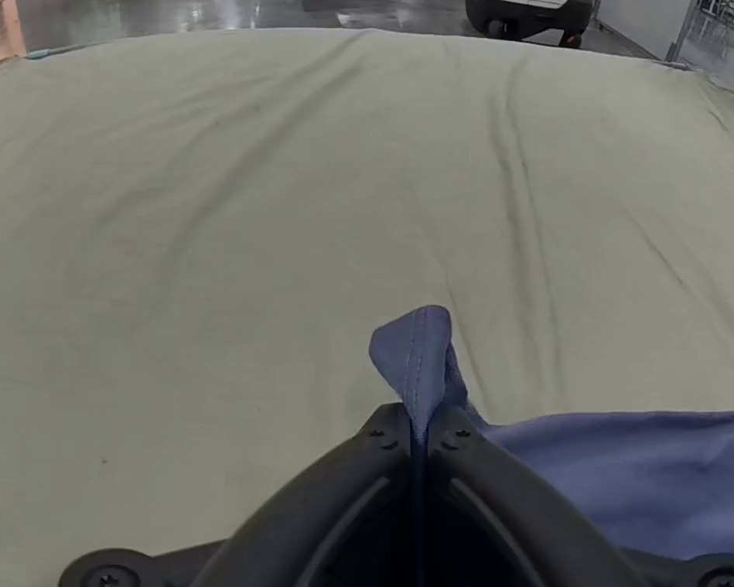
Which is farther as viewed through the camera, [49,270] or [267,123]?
[267,123]

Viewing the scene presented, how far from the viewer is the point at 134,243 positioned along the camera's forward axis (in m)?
0.308

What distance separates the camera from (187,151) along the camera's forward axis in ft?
1.279

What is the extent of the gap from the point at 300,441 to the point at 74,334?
165 millimetres

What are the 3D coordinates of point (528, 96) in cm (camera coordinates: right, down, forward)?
(21.7, -26.5, 52.4)

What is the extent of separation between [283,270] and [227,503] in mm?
157

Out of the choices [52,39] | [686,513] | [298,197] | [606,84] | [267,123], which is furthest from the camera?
[52,39]

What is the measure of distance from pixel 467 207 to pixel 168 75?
452 mm

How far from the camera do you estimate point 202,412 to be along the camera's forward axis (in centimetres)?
22.8

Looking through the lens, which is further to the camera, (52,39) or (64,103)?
(52,39)

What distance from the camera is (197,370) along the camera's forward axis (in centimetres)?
24.4

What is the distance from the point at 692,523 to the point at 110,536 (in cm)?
29.7

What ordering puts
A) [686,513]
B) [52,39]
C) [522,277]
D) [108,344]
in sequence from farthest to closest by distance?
[52,39]
[522,277]
[108,344]
[686,513]

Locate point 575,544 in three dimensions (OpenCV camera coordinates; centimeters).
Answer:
(3.7, 5.0, 7.0)

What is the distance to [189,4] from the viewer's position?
2.664 metres

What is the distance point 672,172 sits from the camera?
419 mm

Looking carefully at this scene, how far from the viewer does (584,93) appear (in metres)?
0.559

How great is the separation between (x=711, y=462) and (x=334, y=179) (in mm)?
354

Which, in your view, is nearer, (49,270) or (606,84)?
(49,270)

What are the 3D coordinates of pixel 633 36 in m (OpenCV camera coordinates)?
(1.819, -1.721, 2.261)

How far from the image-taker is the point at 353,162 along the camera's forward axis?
391 millimetres

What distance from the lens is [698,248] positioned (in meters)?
0.332

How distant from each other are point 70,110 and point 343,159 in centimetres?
37.9
